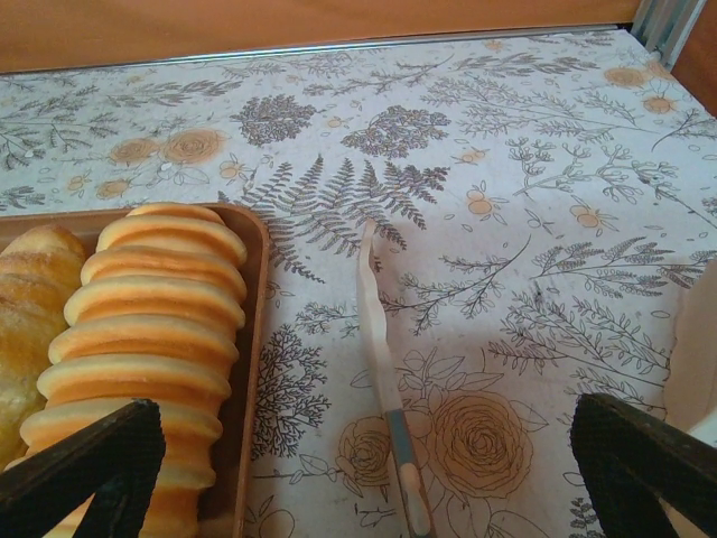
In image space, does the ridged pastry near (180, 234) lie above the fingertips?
Yes.
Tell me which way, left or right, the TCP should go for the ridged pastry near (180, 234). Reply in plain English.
The ridged pastry near (180, 234) lies to the gripper's left.
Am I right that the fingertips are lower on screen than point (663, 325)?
Yes.
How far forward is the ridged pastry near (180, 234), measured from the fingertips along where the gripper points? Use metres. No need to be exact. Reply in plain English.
Depth-wise, along the approach, the ridged pastry near (180, 234) lies in front of the fingers by 0.10 m.
